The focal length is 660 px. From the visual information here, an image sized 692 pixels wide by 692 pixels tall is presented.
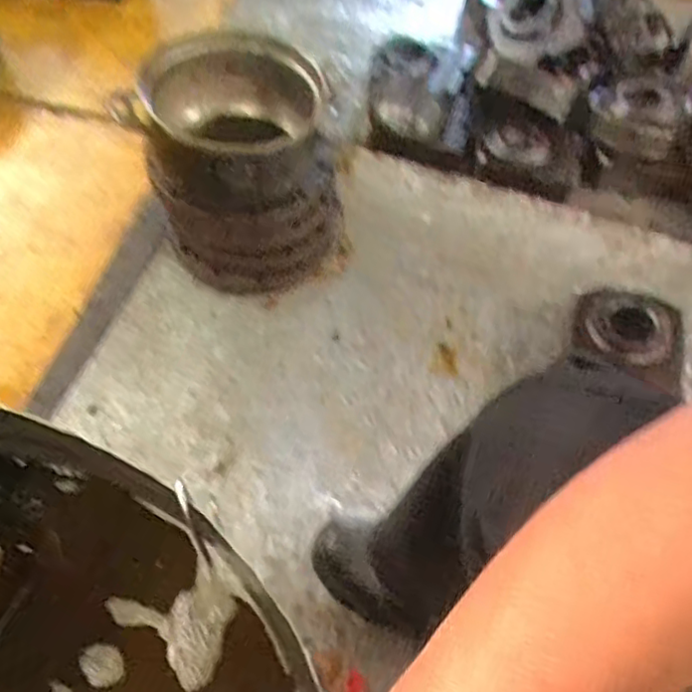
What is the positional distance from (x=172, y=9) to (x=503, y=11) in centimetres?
80.1

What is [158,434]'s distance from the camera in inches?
34.87

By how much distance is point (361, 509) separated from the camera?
85.3 centimetres

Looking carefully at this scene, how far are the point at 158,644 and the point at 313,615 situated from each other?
1.099 feet

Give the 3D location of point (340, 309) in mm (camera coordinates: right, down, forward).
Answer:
(-9, -58, 1060)

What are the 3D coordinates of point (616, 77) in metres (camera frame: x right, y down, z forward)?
(0.573, -0.569, 1.404)

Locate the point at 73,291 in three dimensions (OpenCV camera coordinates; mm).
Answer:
(-427, -85, 1039)

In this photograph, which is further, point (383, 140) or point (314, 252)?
point (383, 140)

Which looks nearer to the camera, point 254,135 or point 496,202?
point 254,135

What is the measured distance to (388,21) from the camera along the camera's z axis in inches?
69.81

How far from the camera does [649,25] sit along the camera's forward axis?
1.355 m

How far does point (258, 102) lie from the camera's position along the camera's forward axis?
101.8cm

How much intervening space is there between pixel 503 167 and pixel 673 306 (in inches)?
18.62

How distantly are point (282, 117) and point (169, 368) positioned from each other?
0.419 m

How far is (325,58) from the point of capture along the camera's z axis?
153.2cm

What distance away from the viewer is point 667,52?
1334 millimetres

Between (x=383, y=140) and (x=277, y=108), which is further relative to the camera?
(x=383, y=140)

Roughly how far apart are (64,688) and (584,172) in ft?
4.295

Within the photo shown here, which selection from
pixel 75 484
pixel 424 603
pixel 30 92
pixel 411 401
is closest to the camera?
pixel 75 484

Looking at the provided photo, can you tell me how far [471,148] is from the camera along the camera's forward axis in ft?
4.482

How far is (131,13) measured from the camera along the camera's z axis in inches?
62.16

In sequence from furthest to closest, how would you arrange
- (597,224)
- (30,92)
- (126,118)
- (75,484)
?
(30,92)
(597,224)
(126,118)
(75,484)

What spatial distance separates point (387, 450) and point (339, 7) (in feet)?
3.965
